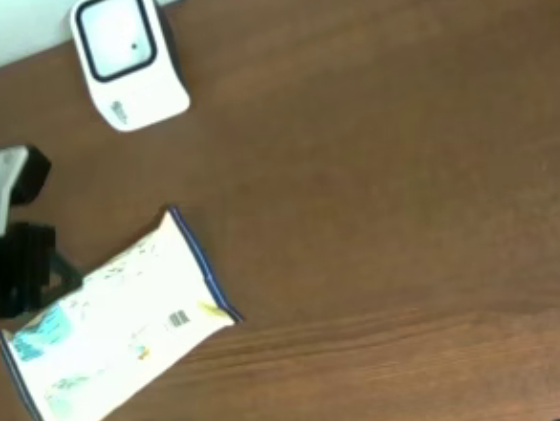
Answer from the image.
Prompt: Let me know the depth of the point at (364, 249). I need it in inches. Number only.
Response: 22.0

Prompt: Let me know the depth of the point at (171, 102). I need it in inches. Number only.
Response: 25.0

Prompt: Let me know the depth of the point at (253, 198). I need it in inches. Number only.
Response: 23.7

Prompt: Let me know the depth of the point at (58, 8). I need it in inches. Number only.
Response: 26.8

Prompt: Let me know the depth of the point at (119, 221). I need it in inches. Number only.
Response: 24.8

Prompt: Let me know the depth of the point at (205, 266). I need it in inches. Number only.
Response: 23.1

